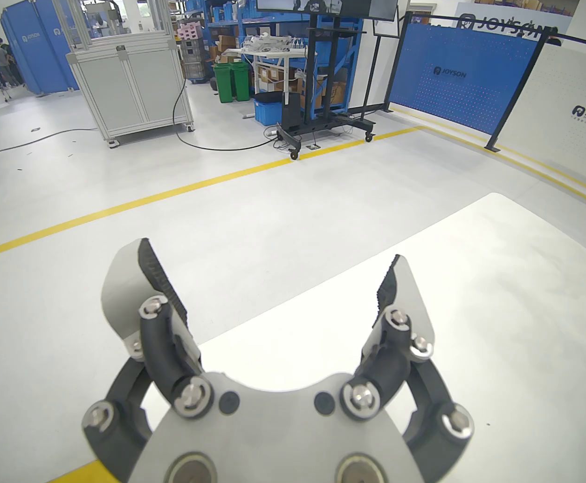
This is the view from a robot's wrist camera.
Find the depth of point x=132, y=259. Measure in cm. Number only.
9

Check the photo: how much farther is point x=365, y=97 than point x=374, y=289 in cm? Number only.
253

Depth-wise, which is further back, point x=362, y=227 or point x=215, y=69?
point x=215, y=69

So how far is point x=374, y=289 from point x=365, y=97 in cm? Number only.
330

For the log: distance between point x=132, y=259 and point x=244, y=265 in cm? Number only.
112

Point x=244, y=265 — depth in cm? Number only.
119

